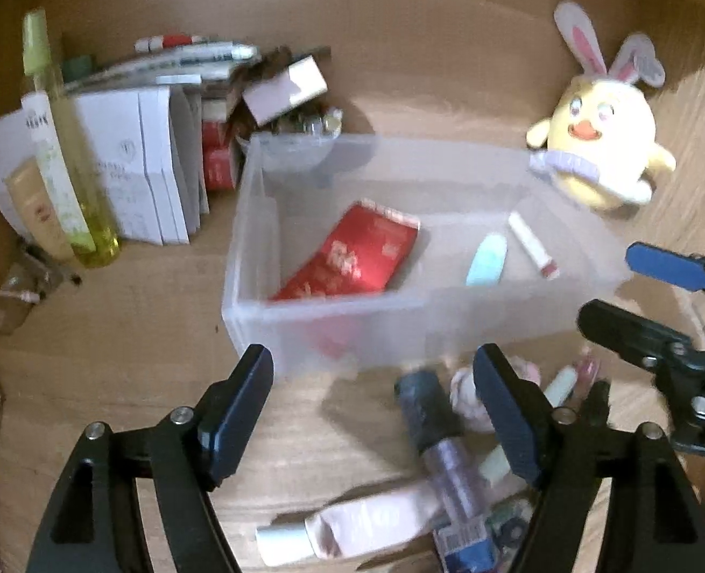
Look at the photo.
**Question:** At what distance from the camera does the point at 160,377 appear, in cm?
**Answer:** That's 17.8 cm.

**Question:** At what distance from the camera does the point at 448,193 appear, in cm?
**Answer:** That's 29.2 cm.

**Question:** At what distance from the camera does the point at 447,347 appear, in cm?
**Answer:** That's 19.3 cm.

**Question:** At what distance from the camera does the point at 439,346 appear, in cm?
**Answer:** That's 18.9 cm.

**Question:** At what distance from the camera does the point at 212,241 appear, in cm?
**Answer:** That's 25.7 cm.

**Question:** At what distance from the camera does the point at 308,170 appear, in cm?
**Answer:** That's 25.0 cm.

